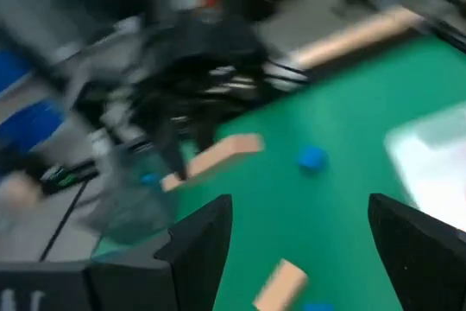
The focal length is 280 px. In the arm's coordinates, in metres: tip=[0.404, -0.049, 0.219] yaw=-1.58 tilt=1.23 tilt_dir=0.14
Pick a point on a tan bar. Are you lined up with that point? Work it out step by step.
Tan bar: pixel (221, 155)
Where the gripper would land, going straight down: below the image
Gap right in the image ≈ -0.087 m
Gap up in the image ≈ 0.125 m
Image right, in the arm's axes = (cos(yaw), sin(yaw)) = (cos(-1.58), sin(-1.58)) = (-0.009, -1.000)
Image up, in the arm's axes = (-sin(yaw), cos(yaw)) = (1.000, -0.009)
Move = gap right × image right + gap up × image up = -0.087 × (-0.009, -1.000) + 0.125 × (1.000, -0.009) = (0.126, 0.086) m
Target = tip + move = (0.404, -0.049) + (0.126, 0.086) = (0.530, 0.037) m
Length of the move = √(0.126² + 0.086²) = 0.153 m
Lined up (within 0.02 m)? 0.153 ≥ 0.02, so no
